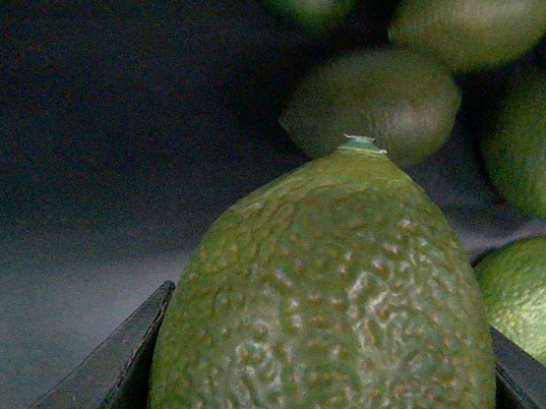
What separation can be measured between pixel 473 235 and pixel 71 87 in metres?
0.259

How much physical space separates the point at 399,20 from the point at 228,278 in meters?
0.196

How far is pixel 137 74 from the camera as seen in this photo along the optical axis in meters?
0.242

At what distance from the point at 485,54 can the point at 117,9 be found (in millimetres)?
219

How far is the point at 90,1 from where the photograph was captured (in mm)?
250

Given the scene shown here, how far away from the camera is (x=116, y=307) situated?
0.224 meters

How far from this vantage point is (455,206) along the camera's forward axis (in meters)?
0.229

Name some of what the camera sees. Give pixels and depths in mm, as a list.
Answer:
- avocado [325, 262]: 59 mm

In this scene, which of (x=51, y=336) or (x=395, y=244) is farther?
(x=51, y=336)

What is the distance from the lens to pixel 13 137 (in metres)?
0.238

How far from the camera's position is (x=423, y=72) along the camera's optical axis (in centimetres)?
18.9

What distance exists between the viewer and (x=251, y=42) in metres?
0.244

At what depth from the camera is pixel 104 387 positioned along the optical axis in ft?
0.206

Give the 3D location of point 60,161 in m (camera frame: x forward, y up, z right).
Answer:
(0.235, 0.026, -0.129)

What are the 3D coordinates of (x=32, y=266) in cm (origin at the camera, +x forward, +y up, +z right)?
(22.7, -3.7, -14.2)

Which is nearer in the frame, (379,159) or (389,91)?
(379,159)

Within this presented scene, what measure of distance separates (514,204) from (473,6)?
0.338 feet

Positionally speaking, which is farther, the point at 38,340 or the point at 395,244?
the point at 38,340
